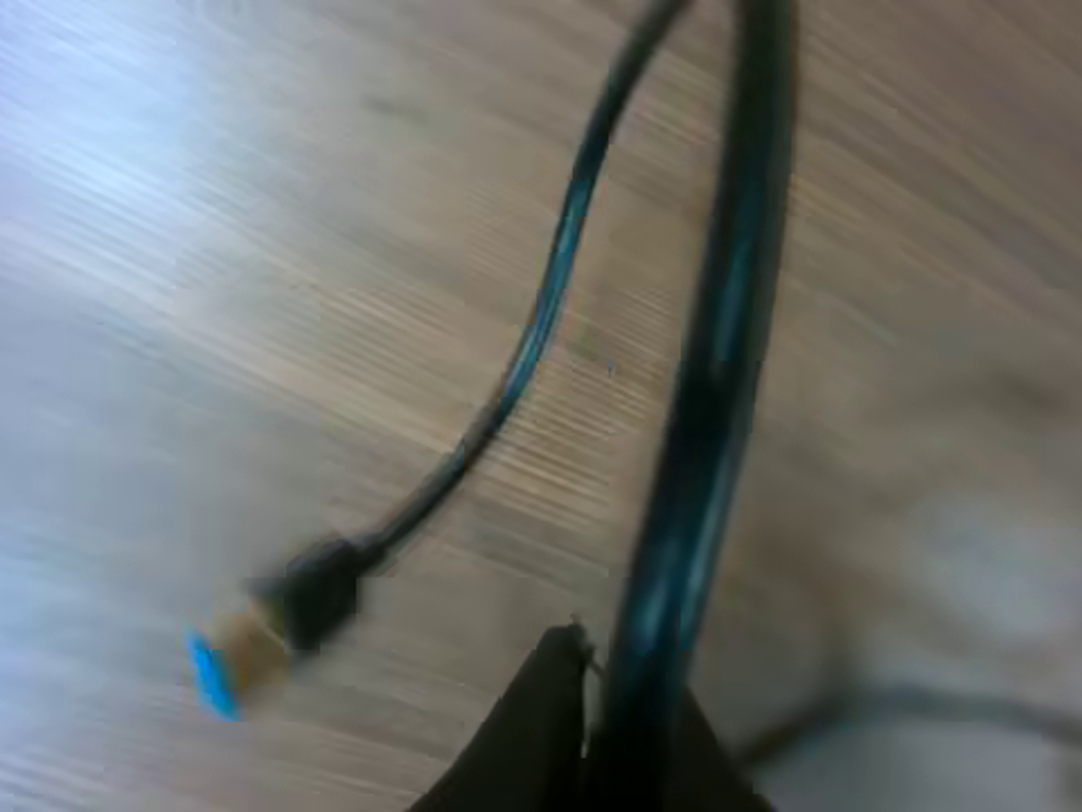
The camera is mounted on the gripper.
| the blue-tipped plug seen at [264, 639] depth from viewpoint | 214 mm |
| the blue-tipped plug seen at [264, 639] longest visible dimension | 60 mm |
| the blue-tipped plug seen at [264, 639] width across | 27 mm |
